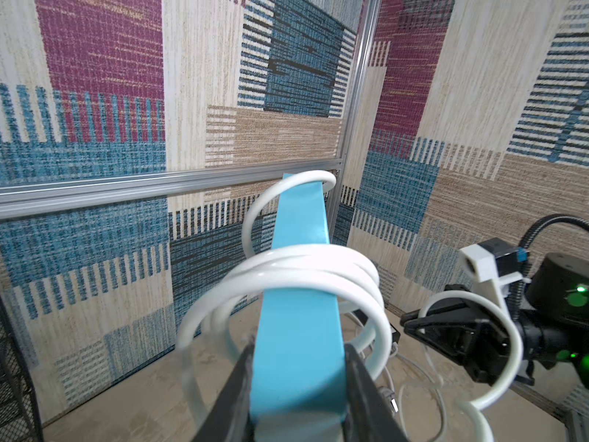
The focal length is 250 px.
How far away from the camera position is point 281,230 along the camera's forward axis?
145 mm

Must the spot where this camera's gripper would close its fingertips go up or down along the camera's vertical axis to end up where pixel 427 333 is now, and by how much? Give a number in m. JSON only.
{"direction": "down", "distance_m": 0.086}

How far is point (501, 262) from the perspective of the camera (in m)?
0.274

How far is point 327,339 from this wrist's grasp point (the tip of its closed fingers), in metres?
0.016

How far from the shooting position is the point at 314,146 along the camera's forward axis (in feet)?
2.376

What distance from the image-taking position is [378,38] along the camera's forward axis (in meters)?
0.685

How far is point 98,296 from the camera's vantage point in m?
0.423

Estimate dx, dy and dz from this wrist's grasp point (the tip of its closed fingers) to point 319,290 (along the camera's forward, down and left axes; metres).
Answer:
(0.006, -0.021, -0.008)

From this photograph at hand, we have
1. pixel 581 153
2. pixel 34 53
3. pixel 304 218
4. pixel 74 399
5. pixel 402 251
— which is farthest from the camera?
pixel 402 251

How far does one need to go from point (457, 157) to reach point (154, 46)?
0.678 m

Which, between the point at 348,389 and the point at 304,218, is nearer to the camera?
the point at 348,389

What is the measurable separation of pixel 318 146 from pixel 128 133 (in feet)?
1.615

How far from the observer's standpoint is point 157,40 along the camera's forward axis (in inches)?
14.03

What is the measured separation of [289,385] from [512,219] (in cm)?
71.9

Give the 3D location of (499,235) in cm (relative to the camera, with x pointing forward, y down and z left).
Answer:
(59.6, 3.2, -50.5)

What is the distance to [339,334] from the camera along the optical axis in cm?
8.8

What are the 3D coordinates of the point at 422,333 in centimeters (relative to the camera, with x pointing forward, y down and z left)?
(31.3, 13.4, -16.3)

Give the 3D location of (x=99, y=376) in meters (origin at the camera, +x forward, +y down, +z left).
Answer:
(0.469, 0.268, 0.356)

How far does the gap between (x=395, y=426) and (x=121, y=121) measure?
1.462 feet

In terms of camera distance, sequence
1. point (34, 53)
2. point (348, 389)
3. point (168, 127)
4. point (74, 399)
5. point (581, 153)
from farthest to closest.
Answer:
point (581, 153)
point (74, 399)
point (168, 127)
point (34, 53)
point (348, 389)

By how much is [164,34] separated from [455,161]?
0.670m

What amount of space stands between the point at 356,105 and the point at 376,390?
81.0 centimetres

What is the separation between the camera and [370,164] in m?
0.782

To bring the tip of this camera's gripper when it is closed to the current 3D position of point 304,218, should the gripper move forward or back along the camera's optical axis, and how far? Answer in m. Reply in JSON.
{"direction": "forward", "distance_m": 0.058}

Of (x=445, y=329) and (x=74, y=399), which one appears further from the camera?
(x=74, y=399)

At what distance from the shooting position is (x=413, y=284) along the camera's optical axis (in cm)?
77.3

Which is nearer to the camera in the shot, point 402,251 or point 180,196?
point 180,196
